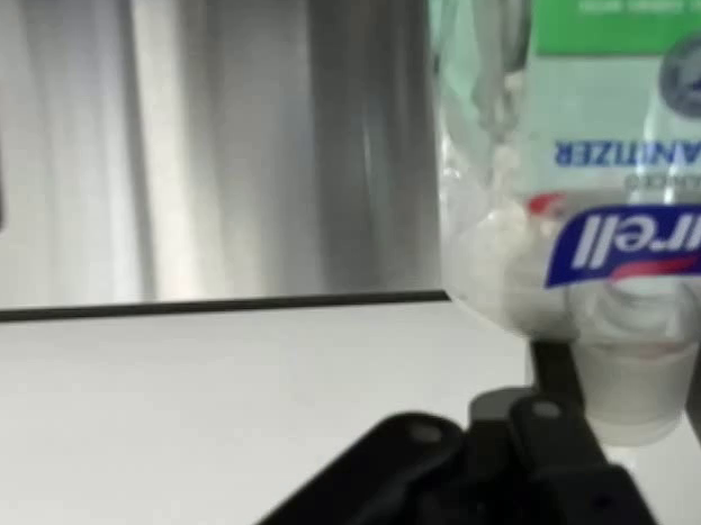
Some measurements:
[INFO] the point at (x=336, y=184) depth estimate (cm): 37.9
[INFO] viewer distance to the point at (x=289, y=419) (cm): 39.1
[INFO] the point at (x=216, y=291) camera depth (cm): 38.3
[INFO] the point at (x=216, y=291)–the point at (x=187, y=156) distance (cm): 6.1
